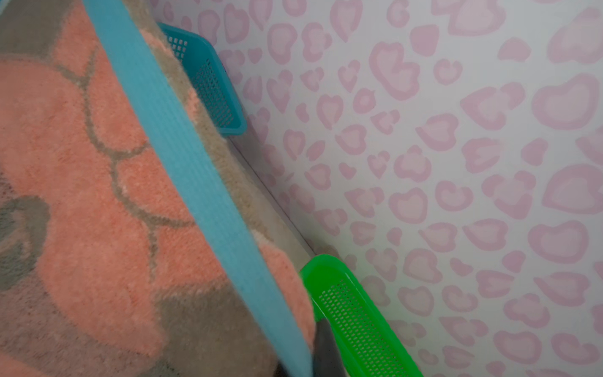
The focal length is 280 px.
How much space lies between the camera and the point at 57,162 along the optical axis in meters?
0.128

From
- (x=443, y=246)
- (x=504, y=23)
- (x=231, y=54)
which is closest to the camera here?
(x=504, y=23)

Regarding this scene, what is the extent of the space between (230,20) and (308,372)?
0.663 m

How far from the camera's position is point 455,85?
1.416ft

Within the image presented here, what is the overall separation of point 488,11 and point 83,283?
518mm

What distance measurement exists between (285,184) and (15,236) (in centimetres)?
53.9

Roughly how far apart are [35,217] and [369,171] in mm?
491

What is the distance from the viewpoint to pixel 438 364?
0.616 metres

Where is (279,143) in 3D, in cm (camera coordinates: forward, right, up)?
(63.6, -4.7, 9.6)

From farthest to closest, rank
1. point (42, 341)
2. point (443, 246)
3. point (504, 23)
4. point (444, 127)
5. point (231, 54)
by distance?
point (231, 54) → point (443, 246) → point (444, 127) → point (504, 23) → point (42, 341)

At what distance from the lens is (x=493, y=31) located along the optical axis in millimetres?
387

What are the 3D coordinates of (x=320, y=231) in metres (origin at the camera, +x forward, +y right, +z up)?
(0.658, 0.046, -0.092)

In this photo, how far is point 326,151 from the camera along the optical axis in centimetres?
58.4

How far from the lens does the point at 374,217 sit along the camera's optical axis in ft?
1.895

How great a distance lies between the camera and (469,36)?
1.321 ft

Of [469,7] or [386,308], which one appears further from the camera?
[386,308]

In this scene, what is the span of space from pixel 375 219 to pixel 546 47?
0.366m

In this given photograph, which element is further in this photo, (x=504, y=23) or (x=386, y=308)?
(x=386, y=308)

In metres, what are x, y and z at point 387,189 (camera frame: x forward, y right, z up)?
(0.544, 0.166, -0.001)

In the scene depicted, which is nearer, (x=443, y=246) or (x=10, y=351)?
(x=10, y=351)

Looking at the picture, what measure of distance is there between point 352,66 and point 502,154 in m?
0.279

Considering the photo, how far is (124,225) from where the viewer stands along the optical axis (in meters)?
0.118

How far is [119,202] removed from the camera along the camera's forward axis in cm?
11.8
